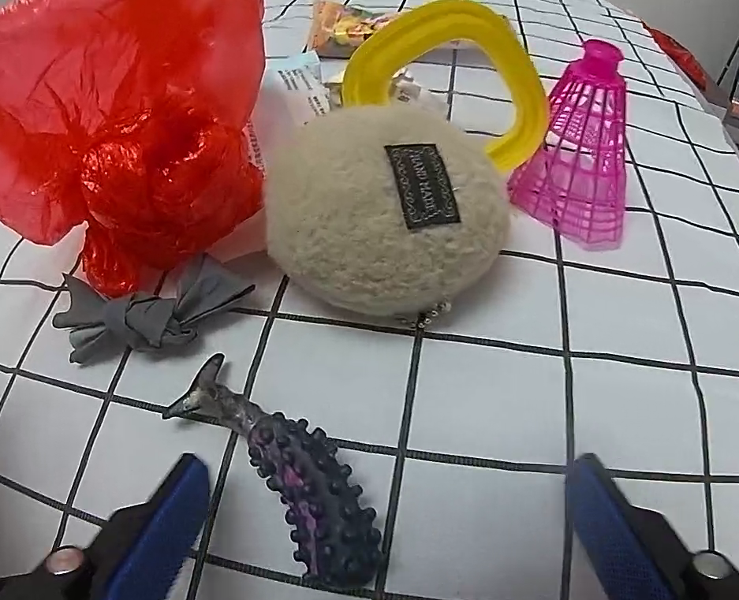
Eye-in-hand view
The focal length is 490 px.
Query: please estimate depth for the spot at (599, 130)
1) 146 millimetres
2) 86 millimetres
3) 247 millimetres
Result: 1
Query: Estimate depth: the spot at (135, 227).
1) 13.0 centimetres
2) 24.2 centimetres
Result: 1
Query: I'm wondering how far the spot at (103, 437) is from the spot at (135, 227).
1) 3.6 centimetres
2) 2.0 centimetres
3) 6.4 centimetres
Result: 3
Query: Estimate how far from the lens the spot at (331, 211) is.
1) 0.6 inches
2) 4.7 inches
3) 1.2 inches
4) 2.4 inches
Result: 2
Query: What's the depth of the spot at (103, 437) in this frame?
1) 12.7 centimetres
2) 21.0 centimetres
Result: 1
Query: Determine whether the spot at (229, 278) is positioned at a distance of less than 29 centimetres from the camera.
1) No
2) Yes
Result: 2
